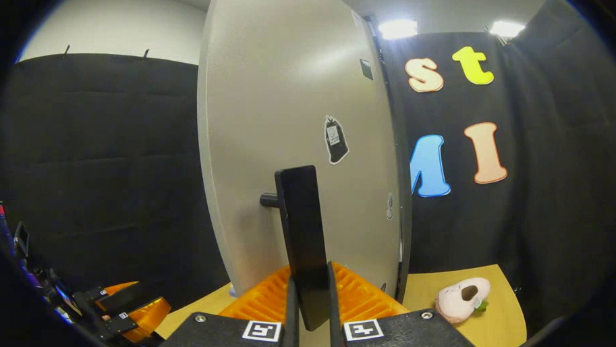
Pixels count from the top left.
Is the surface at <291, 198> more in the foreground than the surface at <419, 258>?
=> Yes.
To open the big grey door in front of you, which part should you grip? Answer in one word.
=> Handle
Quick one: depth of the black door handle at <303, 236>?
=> About 12.7 centimetres.
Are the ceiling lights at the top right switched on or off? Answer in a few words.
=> Switched on
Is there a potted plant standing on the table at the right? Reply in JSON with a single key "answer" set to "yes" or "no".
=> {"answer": "no"}
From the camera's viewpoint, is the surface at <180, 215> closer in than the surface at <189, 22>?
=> Yes.
